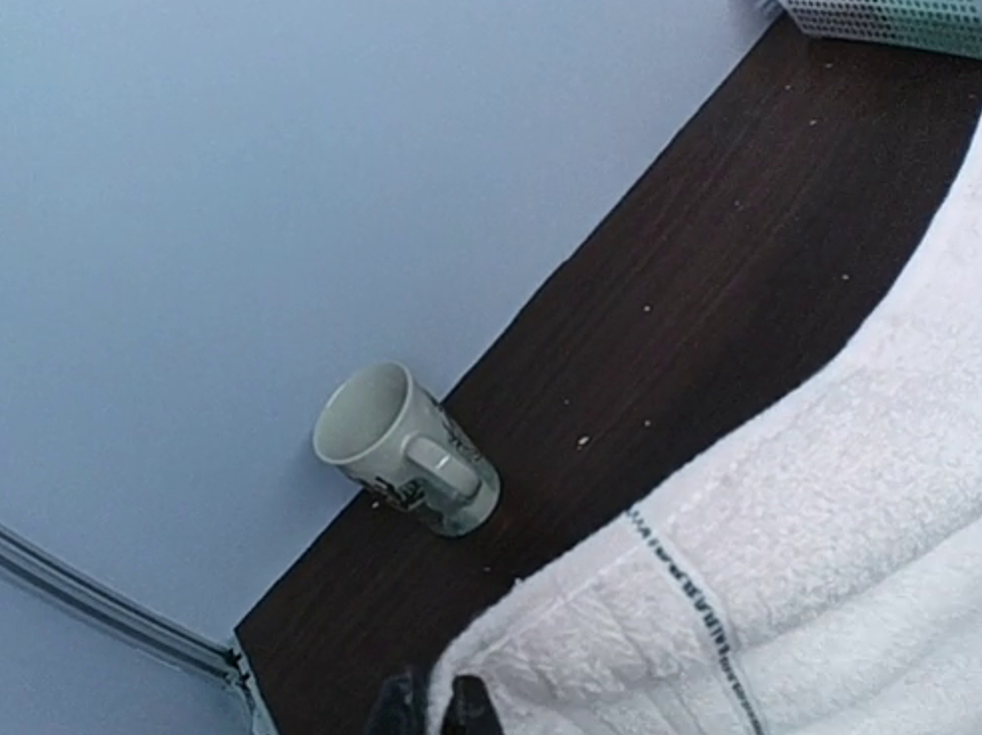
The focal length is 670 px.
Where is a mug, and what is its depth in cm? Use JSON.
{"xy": [391, 439], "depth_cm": 45.2}
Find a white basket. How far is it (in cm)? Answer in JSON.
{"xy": [939, 16], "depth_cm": 46.0}
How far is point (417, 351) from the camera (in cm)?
63.7
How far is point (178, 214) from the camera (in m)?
0.496
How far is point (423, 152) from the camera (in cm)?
57.6
